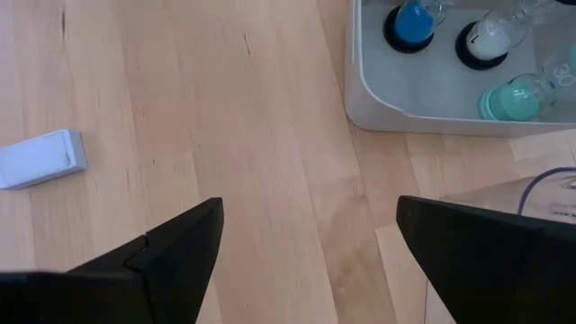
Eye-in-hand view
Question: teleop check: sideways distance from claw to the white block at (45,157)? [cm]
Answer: 21 centimetres to the left to line up with the white block at (45,157).

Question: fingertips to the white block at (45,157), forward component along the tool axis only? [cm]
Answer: Approx. 13 centimetres.

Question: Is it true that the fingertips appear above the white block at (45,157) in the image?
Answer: No.

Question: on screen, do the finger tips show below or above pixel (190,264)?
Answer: In the photo, the finger tips are above pixel (190,264).

